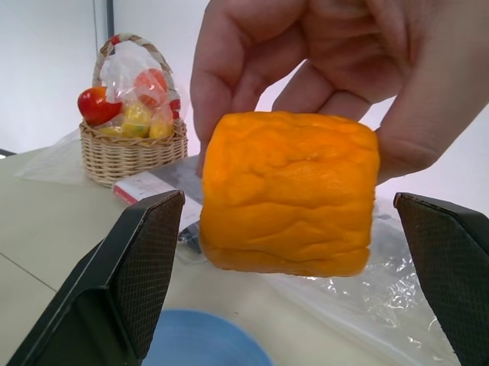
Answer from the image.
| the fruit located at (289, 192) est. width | 2 in |
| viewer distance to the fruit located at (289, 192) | 4 in |
